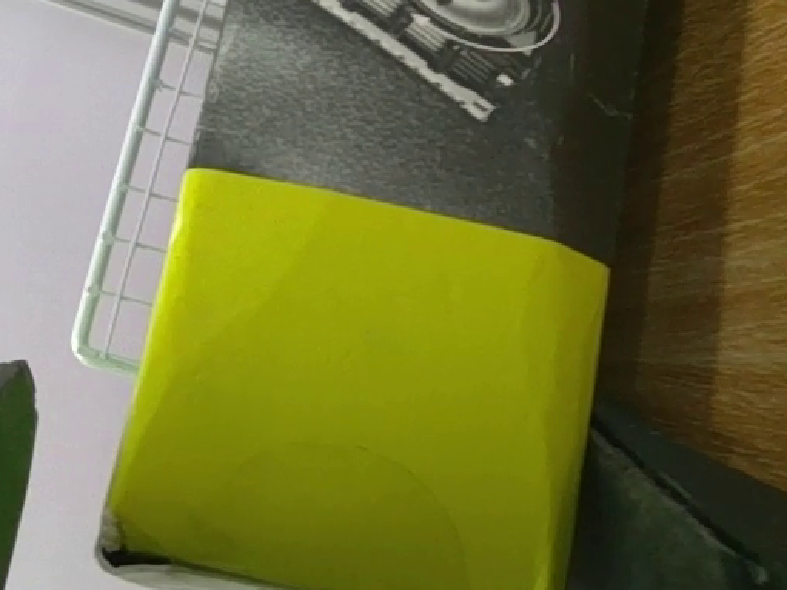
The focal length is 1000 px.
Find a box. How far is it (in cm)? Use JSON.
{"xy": [364, 395], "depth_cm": 11.0}
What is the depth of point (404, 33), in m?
0.12
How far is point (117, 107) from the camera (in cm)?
73.0
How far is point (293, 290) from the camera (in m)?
0.11
